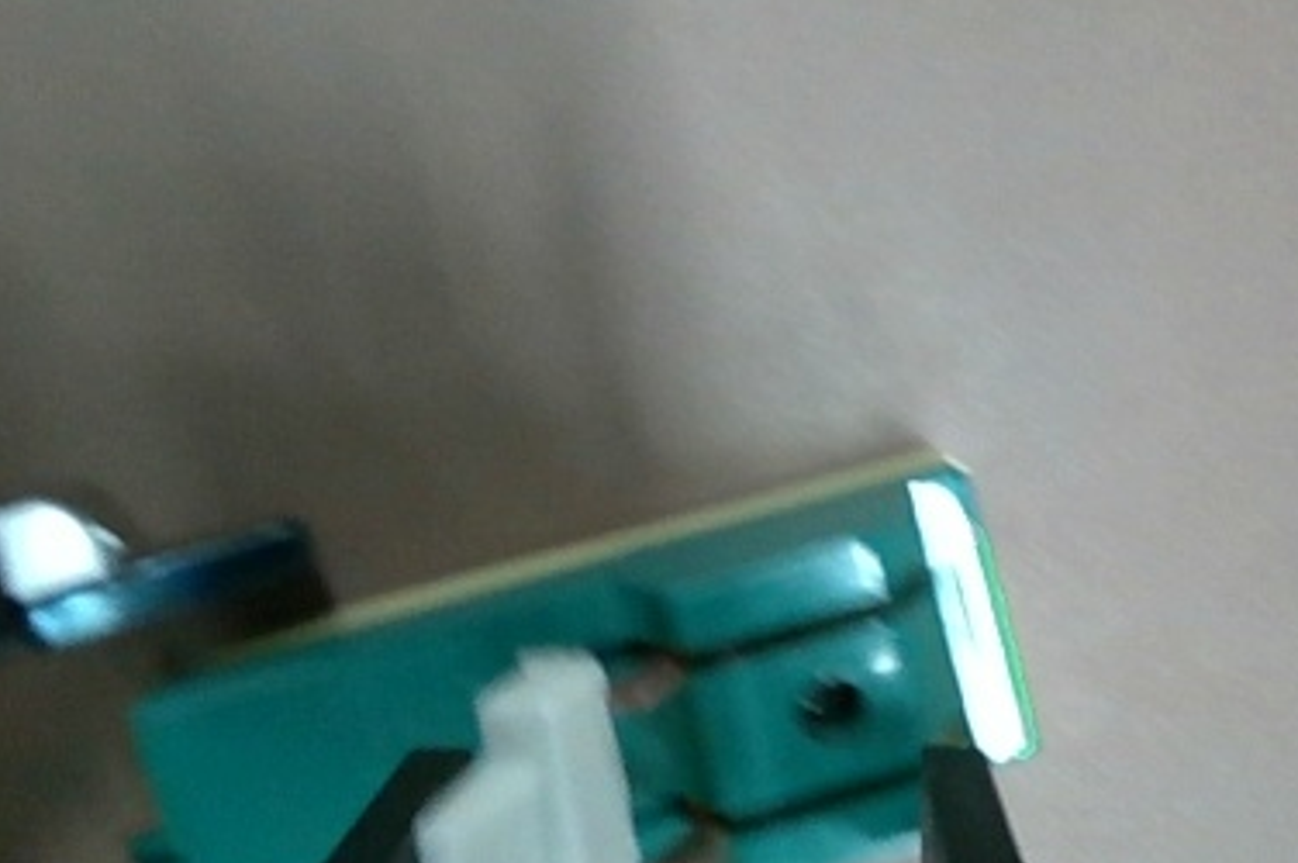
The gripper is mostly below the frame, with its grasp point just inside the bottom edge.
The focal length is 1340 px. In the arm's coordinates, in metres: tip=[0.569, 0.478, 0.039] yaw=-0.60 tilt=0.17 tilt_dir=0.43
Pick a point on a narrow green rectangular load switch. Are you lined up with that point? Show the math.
Narrow green rectangular load switch: pixel (795, 640)
Where the gripper would land: (689, 820)
Error right in the image ≈ 0.013 m
Error up in the image ≈ 0.023 m
Image right, in the arm's axes = (cos(yaw), sin(yaw)) = (cos(-0.60), sin(-0.60)) = (0.825, -0.565)
Image up, in the arm's axes = (-sin(yaw), cos(yaw)) = (0.565, 0.825)
Move = error right × image right + error up × image up = 0.013 × (0.825, -0.565) + 0.023 × (0.565, 0.825) = (0.024, 0.012) m
New position = tip + move = (0.569, 0.478) + (0.024, 0.012) = (0.593, 0.490) m
Distance to move = √(0.024² + 0.012²) = 0.027 m
Lined up (within 0.02 m)? 0.027 ≥ 0.02, so no
